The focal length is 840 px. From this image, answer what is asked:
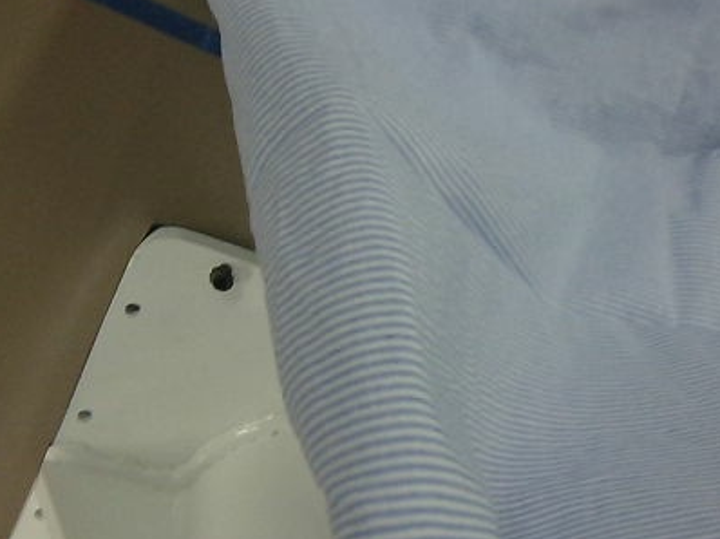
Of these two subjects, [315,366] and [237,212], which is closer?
[315,366]

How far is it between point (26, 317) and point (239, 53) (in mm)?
202

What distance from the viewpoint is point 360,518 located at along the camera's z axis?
10.9 cm

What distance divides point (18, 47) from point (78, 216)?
0.216 feet

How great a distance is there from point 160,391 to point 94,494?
50 mm

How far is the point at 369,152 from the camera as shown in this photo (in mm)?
147

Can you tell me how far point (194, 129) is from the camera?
323mm

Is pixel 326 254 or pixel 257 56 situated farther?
pixel 257 56

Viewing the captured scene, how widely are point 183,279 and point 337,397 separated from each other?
0.745ft

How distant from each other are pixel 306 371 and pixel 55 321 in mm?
237

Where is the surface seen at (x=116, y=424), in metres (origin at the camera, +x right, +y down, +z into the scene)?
(-0.100, 0.063, 0.348)

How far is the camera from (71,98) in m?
0.309

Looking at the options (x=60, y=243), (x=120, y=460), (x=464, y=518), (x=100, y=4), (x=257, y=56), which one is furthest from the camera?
(x=120, y=460)

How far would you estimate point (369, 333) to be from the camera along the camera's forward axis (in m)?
0.123

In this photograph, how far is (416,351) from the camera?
0.123m

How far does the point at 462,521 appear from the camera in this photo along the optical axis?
4.24 inches

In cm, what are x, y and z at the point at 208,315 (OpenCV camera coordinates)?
(-6.1, 1.9, 34.2)

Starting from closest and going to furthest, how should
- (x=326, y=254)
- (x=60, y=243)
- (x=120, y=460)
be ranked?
(x=326, y=254) → (x=60, y=243) → (x=120, y=460)

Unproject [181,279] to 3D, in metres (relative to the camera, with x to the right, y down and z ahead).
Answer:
(-0.071, 0.004, 0.336)

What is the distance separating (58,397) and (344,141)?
0.241 m

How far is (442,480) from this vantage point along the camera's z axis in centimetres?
11.0

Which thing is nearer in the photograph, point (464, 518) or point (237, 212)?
point (464, 518)

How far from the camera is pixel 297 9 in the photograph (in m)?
0.179
